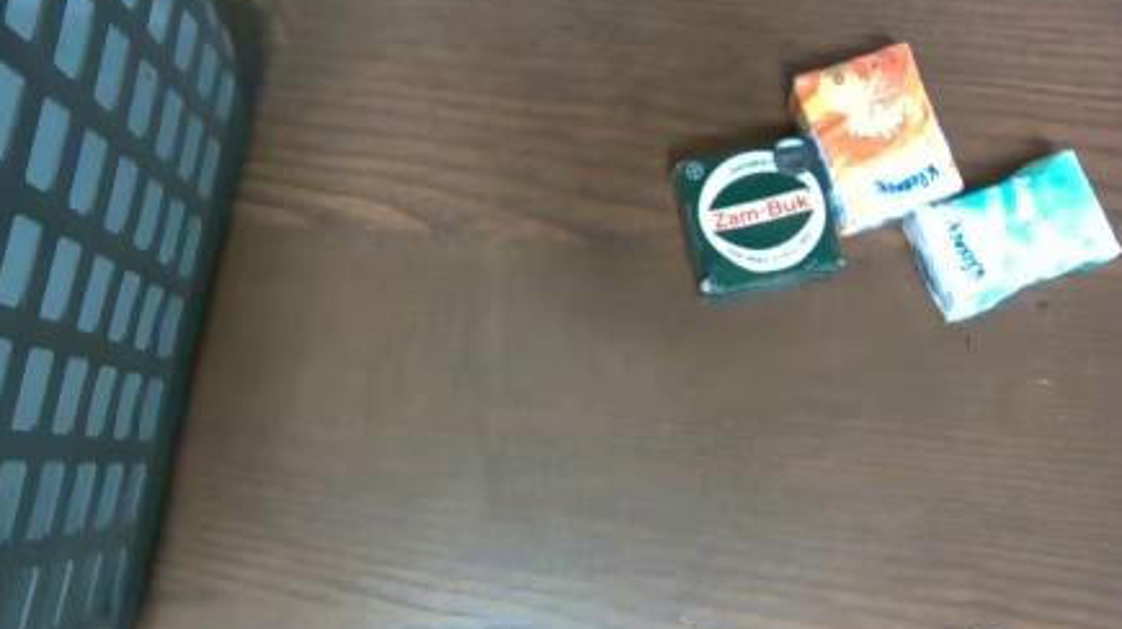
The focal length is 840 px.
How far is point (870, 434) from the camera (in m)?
0.381
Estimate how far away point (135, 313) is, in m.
0.319
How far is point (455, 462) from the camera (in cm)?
39.2
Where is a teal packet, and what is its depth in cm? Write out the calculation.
Position in the image: (1022, 230)
Edge pixels: (922, 273), (1096, 201)
Apparent span = sqrt((1096 - 922)^2 + (273 - 201)^2) = 188 px
Physical span ≈ 7.7 cm
Distance from the camera = focal length * physical span / apparent span = 840 * 7.7 / 188 = 34.4 cm
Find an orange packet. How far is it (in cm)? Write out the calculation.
Position in the image: (860, 99)
Edge pixels: (845, 63), (905, 214)
Apparent span = sqrt((905 - 845)^2 + (214 - 63)^2) = 162 px
Physical span ≈ 7.4 cm
Distance from the camera = focal length * physical span / apparent span = 840 * 7.4 / 162 = 38.4 cm
